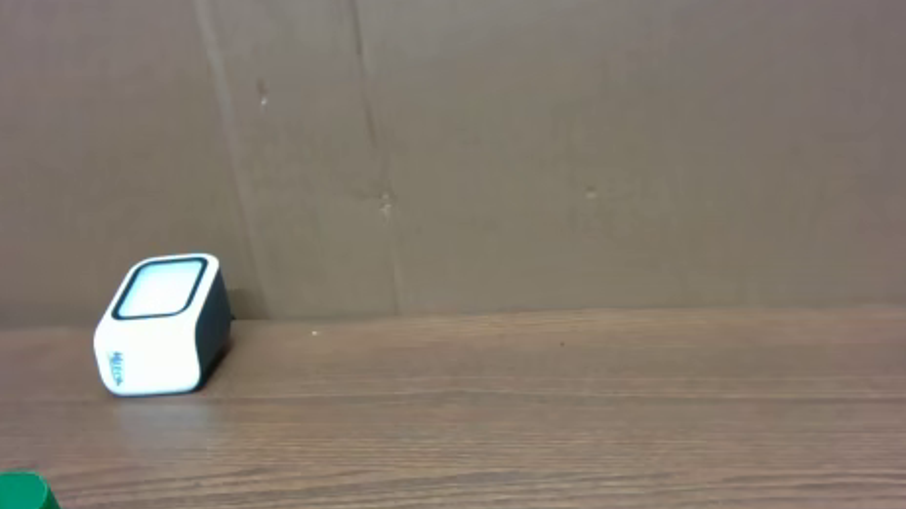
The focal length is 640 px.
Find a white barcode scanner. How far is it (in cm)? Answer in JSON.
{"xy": [159, 340], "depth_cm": 53.1}
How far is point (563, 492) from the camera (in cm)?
38.5
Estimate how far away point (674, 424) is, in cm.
43.8
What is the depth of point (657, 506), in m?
0.367
